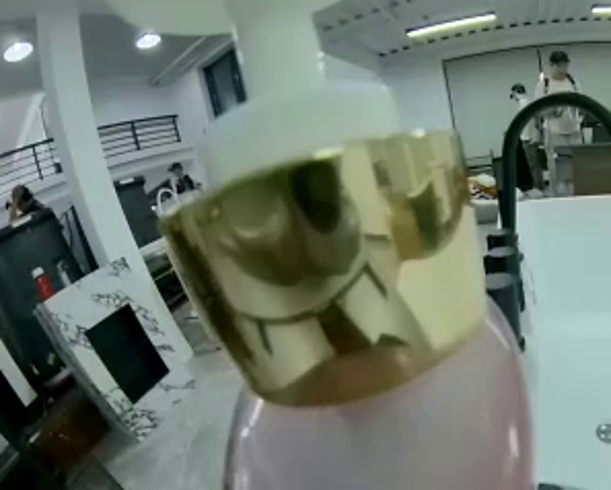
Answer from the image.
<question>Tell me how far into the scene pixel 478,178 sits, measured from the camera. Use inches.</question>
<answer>134.2</answer>
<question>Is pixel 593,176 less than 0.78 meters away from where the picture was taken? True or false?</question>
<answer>false</answer>
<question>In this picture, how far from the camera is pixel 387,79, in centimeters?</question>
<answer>600.7</answer>
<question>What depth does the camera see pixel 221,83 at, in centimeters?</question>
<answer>857.0</answer>
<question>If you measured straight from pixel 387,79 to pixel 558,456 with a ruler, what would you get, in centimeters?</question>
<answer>678.6</answer>
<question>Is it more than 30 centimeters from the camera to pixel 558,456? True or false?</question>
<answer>true</answer>
